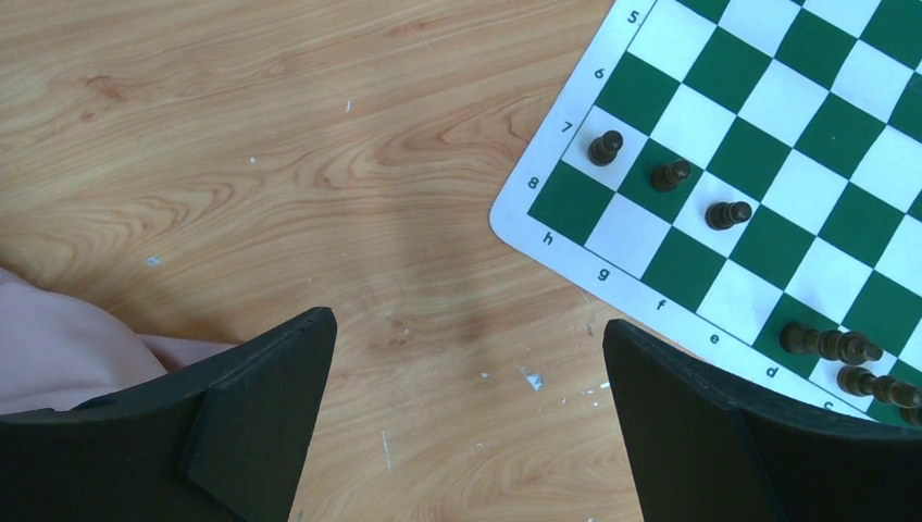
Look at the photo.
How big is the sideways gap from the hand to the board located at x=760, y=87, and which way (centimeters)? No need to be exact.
Right: 17cm

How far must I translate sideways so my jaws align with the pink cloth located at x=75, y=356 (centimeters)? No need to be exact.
Left: 17cm

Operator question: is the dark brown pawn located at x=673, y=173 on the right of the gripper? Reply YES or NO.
YES

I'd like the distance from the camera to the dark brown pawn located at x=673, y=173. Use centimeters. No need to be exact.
25cm

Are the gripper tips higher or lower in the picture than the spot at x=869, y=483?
Higher

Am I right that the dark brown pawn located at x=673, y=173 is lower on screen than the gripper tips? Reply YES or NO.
NO

